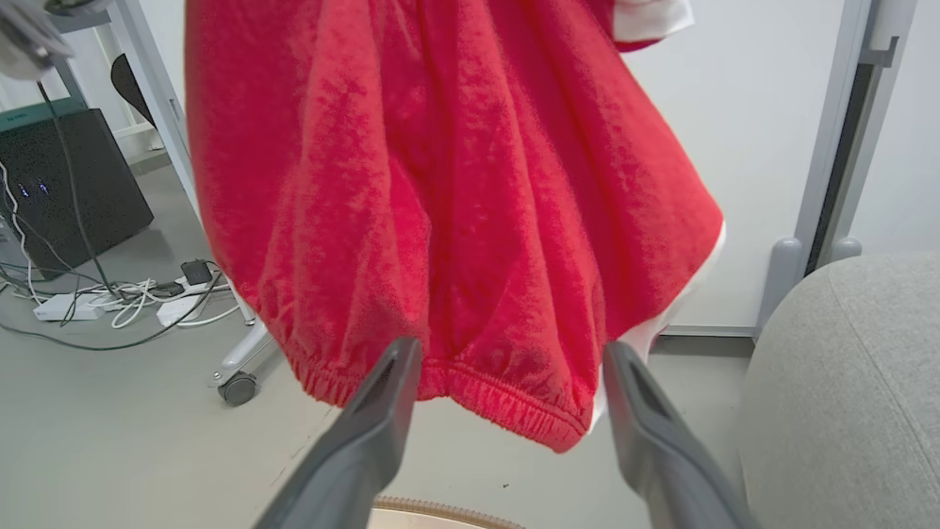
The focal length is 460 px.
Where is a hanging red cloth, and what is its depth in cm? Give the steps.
Position in the image: (443, 182)
Opposite edges: (203, 223), (723, 223)
Size in the image = 723 - 203 = 520 px
Actual size ≈ 17.6 cm
Distance from the camera = focal length * actual size / size in the image = 460 * 17.6 / 520 = 15.6 cm
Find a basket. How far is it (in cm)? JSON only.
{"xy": [482, 518], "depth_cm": 43.3}
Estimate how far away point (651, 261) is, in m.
0.161
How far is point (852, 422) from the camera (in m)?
0.295
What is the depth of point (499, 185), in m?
0.139
